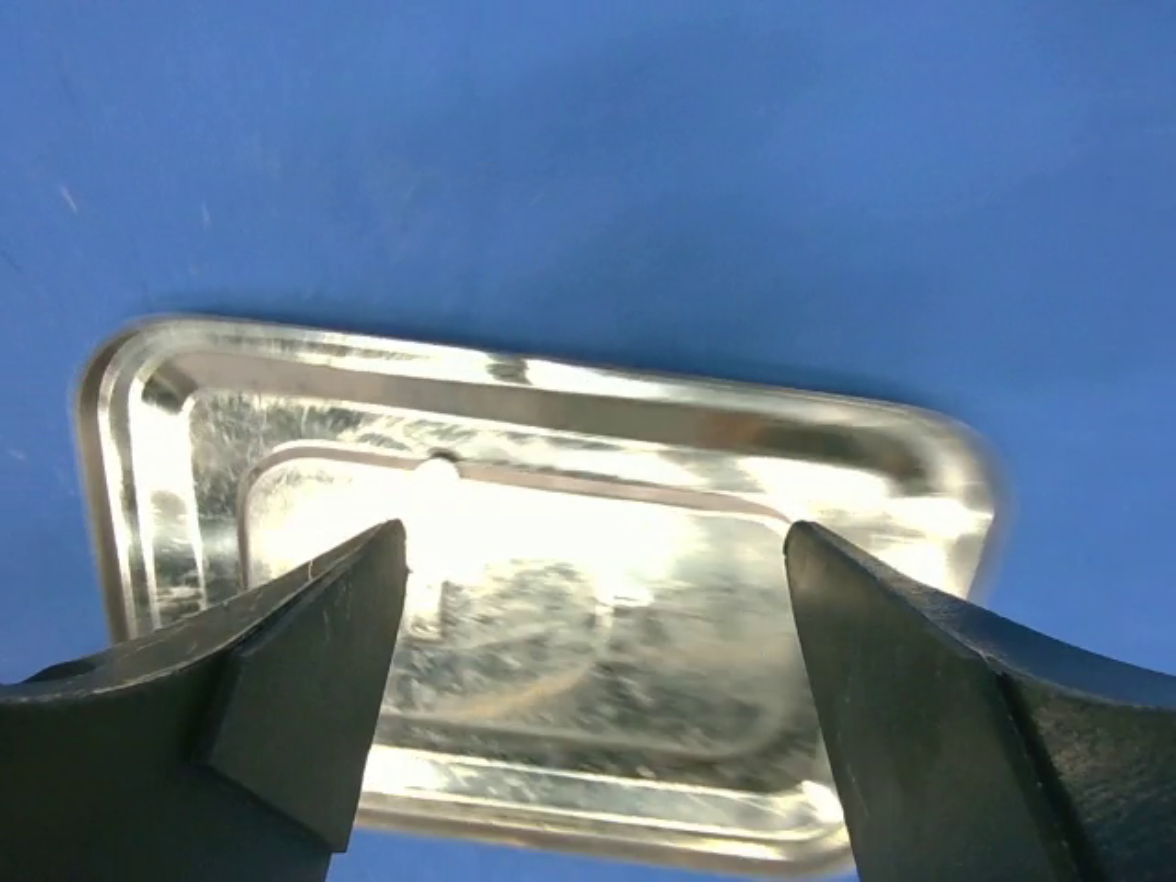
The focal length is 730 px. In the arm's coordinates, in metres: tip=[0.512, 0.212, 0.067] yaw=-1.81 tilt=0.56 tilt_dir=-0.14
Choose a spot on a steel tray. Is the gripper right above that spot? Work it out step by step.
Steel tray: pixel (552, 392)
Where the gripper would land: (609, 463)
Offset right in the image ≈ -0.015 m
Offset up in the image ≈ 0.020 m
Image right, in the arm's axes = (cos(yaw), sin(yaw)) = (cos(-1.81), sin(-1.81)) = (-0.237, -0.972)
Image up, in the arm's axes = (-sin(yaw), cos(yaw)) = (0.972, -0.237)
Move = offset right * image right + offset up * image up = -0.015 * (-0.237, -0.972) + 0.020 * (0.972, -0.237) = (0.023, 0.010) m
Goal = tip + move = (0.512, 0.212) + (0.023, 0.010) = (0.535, 0.222) m
Length of the move = sqrt(0.023^2 + 0.010^2) = 0.025 m
Lined up (within 0.02 m)? 0.025 >= 0.02, so no
